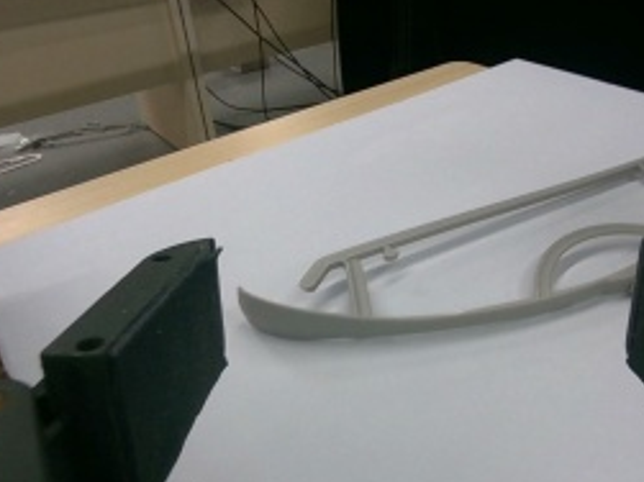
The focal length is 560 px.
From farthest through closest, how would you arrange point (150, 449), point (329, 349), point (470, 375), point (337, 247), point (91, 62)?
point (91, 62) > point (337, 247) > point (329, 349) > point (470, 375) > point (150, 449)

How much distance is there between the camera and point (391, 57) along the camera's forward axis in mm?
1566

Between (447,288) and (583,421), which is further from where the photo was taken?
(447,288)

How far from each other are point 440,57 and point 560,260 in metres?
1.28

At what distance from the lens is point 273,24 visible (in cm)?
177.4

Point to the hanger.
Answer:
(506, 262)

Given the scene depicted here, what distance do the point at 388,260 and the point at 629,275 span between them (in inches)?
5.64

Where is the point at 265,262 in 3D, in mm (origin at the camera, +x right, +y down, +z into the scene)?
(-36, 14, 373)

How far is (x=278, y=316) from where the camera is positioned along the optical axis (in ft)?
1.00

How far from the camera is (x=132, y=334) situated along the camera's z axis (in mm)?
73

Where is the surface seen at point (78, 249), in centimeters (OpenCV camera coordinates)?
(-16.8, 0.6, 40.6)

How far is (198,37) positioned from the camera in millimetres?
1677

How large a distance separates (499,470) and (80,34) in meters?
1.59

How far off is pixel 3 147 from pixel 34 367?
2.23m

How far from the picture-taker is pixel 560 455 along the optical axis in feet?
0.78

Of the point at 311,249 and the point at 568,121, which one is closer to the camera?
the point at 311,249

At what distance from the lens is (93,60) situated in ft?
5.11

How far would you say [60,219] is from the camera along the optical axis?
1.554 ft
